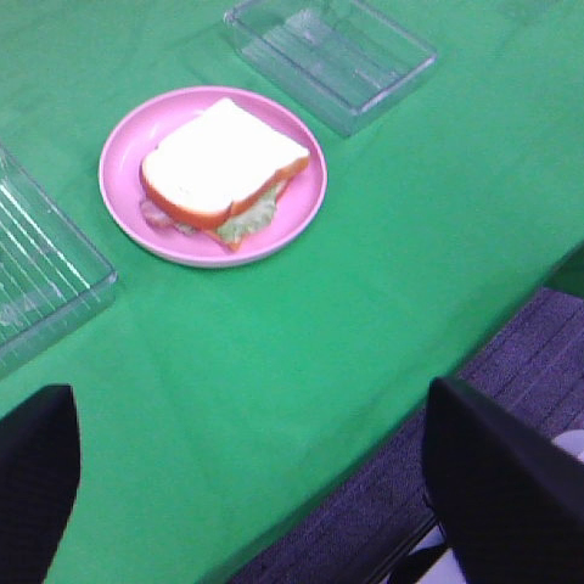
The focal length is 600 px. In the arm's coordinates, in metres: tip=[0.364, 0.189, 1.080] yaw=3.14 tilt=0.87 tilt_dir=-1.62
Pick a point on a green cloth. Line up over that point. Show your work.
Green cloth: at (236, 388)
Going straight down, the gripper lands at: (210, 549)
Offset right in the image ≈ 0.017 m
Offset up in the image ≈ 0.116 m
Image right, in the arm's axes = (cos(yaw), sin(yaw)) = (cos(3.14), sin(3.14)) = (-1.000, 0.002)
Image up, in the arm's axes = (-sin(yaw), cos(yaw)) = (-0.002, -1.000)
Move = offset right * image right + offset up * image up = 0.017 * (-1.000, 0.002) + 0.116 * (-0.002, -1.000) = (-0.017, -0.116) m
Goal = tip + move = (0.364, 0.189) + (-0.017, -0.116) = (0.347, 0.073) m
Distance to move = sqrt((-0.017)^2 + (-0.116)^2) = 0.117 m
Lined up to begin with (within 0.02 m)? 0.117 >= 0.02, so no
